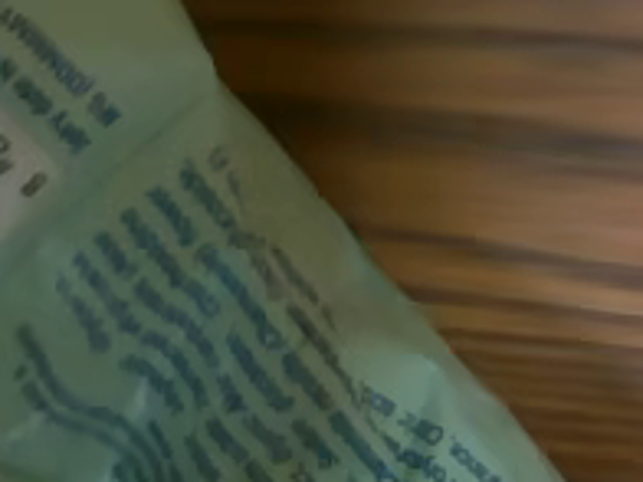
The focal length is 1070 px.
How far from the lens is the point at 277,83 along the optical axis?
0.312 feet

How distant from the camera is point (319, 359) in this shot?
8.3 centimetres

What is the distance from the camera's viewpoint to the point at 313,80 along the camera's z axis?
0.095 m

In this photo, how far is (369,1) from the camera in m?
0.093

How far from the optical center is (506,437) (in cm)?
9.2

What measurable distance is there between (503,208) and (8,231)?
0.047 meters

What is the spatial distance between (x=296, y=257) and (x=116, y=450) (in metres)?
0.020

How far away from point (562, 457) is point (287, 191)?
0.044m

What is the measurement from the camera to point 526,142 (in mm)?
99

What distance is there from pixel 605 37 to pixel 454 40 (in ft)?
0.039

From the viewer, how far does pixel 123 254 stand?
0.076 m

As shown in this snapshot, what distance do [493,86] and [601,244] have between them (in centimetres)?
1.8

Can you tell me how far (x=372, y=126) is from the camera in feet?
0.319

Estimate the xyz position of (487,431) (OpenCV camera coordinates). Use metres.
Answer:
(0.013, 0.015, 0.090)

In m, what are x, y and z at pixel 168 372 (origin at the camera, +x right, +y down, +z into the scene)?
(-0.011, 0.010, 0.078)

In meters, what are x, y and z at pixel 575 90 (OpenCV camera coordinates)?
(0.020, -0.012, 0.098)

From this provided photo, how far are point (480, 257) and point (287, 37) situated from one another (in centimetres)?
2.7

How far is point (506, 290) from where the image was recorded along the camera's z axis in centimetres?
10.4
